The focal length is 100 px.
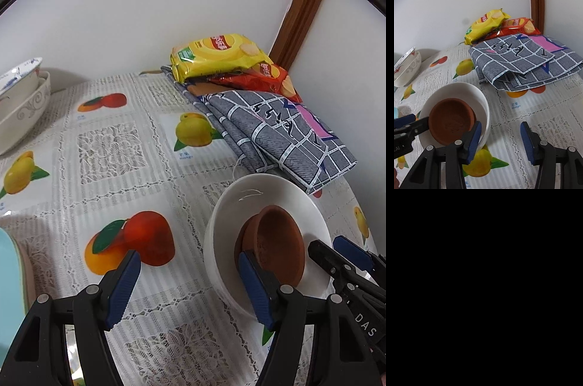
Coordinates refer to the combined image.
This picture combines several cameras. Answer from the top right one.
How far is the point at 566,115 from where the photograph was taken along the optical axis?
0.443 ft

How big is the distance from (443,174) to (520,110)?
0.628ft

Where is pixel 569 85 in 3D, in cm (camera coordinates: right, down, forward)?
(18.0, -2.3, 16.9)

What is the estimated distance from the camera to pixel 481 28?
0.946 ft

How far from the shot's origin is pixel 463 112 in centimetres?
14.1

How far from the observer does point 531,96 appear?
0.179 meters

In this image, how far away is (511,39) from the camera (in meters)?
0.235

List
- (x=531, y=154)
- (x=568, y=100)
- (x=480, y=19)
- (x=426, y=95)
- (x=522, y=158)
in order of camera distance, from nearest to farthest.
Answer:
(x=531, y=154)
(x=522, y=158)
(x=568, y=100)
(x=426, y=95)
(x=480, y=19)

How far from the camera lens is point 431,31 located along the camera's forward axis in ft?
1.132

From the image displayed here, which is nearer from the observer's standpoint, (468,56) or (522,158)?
(522,158)

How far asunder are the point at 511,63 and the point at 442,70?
0.226m

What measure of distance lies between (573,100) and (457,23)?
51.6 cm

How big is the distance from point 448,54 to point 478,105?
1.072ft

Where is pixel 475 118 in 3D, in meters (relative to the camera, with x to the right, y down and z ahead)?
(-0.019, 0.033, 0.137)

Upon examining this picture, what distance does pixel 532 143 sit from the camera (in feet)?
0.235

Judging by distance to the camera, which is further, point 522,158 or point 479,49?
point 479,49

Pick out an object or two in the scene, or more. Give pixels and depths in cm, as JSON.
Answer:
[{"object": "white bowl", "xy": [467, 90], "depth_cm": 15.5}]

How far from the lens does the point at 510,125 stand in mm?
157
